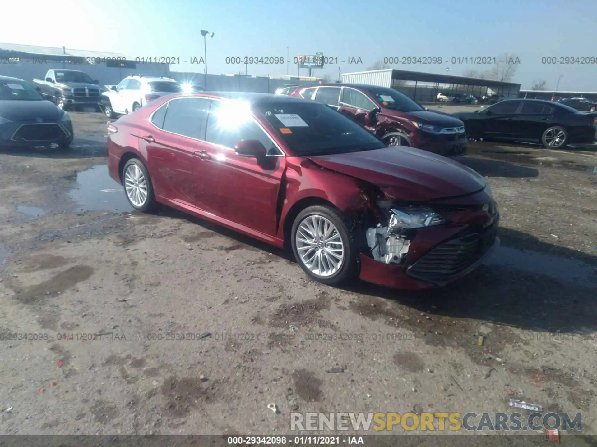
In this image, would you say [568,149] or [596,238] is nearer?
[596,238]

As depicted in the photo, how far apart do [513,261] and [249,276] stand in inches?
110

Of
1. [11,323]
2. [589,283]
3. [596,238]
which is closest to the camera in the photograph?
[11,323]

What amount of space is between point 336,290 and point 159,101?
3571 millimetres

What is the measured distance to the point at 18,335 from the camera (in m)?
3.22

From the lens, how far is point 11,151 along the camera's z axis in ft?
33.1

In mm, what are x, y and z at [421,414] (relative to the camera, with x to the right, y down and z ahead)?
(722, 1123, 2547)

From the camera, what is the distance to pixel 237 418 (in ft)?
8.16

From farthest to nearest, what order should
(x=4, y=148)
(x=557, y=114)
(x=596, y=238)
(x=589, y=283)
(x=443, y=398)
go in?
(x=557, y=114) > (x=4, y=148) > (x=596, y=238) > (x=589, y=283) > (x=443, y=398)

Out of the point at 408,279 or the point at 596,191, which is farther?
the point at 596,191

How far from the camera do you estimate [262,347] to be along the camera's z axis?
123 inches

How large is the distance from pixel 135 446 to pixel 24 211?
16.0 feet

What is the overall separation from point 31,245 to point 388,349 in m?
4.07

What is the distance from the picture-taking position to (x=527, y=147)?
13.6 m

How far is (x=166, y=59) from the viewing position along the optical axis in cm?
2502

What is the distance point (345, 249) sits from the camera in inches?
146

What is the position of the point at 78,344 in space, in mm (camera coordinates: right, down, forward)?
(-1588, 875, 3137)

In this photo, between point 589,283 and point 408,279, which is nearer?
point 408,279

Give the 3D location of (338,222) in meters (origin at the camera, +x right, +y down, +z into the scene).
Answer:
(0.34, -0.01, 3.67)

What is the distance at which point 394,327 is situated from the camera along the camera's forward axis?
340cm

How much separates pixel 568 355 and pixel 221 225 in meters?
3.56

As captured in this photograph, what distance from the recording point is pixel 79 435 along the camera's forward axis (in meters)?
2.35

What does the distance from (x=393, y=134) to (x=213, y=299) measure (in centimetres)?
637
